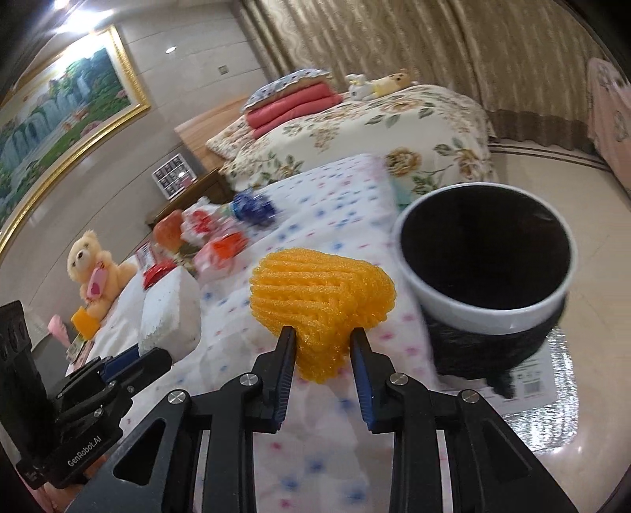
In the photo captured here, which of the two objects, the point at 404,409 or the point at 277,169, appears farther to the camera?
the point at 277,169

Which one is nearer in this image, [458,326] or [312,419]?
[312,419]

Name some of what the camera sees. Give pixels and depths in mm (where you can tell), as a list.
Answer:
- bin [485, 253]: 283 mm
- orange foam net [320, 292]

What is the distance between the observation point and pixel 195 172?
1.43 metres

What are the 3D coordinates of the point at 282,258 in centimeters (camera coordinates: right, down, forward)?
(-2.2, -0.7, 13.8)

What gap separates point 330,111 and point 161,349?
125.5cm

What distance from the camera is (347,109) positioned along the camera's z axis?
97.9 cm

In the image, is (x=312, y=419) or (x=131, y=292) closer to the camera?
(x=312, y=419)

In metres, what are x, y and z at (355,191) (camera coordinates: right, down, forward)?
(0.046, -0.104, 0.306)

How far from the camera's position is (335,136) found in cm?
89.5

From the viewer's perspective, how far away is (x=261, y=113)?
1.22 metres

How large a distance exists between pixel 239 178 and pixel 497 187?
1413 millimetres

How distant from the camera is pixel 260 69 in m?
1.77

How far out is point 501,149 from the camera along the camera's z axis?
3.716 ft

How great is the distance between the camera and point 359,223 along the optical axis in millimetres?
240

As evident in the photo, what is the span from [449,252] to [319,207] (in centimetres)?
18.9

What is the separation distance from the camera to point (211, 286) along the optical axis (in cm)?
27.3

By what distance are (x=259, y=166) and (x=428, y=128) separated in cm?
91.3
